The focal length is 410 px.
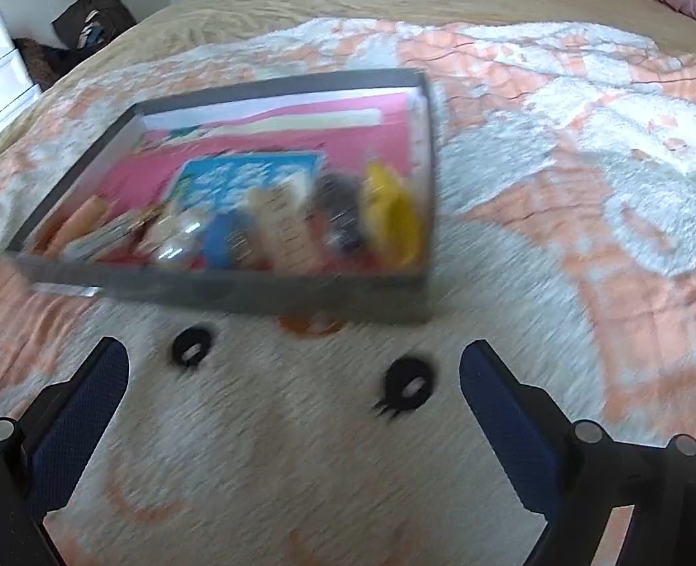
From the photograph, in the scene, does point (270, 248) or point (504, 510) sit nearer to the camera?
point (504, 510)

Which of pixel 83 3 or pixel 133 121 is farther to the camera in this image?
pixel 83 3

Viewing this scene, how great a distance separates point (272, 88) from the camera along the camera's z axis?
34.4 centimetres

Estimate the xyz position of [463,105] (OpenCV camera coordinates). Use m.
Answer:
(0.103, -0.148, 0.321)

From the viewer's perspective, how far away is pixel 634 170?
0.24m

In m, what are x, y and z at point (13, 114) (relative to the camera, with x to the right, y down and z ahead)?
(-1.291, -0.622, 1.102)

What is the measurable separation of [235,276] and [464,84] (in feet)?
0.95

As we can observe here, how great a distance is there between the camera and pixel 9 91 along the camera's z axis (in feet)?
3.49

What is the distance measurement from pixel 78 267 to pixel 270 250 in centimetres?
12.5

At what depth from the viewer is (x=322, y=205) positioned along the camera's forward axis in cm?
22.0

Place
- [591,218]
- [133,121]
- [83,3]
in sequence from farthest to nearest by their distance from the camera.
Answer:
[83,3] > [133,121] > [591,218]

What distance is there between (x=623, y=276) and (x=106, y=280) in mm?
295

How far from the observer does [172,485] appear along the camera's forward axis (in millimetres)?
153

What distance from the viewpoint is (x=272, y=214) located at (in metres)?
0.22

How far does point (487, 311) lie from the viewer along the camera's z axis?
0.19 meters

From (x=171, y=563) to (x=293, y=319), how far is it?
0.14 meters

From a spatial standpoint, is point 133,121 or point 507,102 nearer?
point 507,102

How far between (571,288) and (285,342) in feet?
0.48

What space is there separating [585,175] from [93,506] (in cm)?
34.8

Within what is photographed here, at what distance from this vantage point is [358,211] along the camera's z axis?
8.32 inches

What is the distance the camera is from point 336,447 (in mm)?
164

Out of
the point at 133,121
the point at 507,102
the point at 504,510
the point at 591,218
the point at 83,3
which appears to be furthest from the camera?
the point at 83,3

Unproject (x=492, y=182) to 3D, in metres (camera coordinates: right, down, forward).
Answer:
(0.096, -0.063, 0.252)
